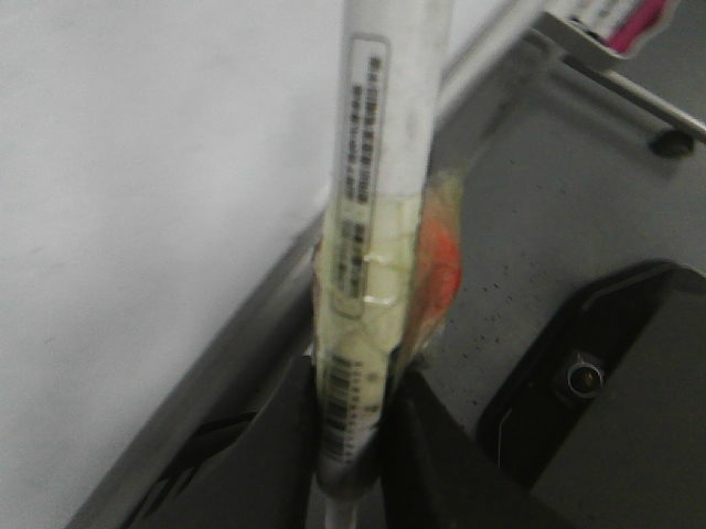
For pixel <460, 412> and pixel <103, 204>, how much farther from the camera is the first?
A. 1567 mm
B. 837 mm
B.
Pixel <111, 376> — depth?
A. 103 mm
B. 52 mm
C. 202 mm
D. 27 mm
C.
Find the distance between pixel <493, 35> and the camera.
A. 239 mm
B. 489 mm
A.
Can you tell how much farther the camera is from pixel <452, 42> than from pixel <87, 389>?
A. 34 mm
B. 22 mm
A.
What's the z-distance of pixel <42, 152> from the camera?
A. 279 mm
B. 158 mm
B.
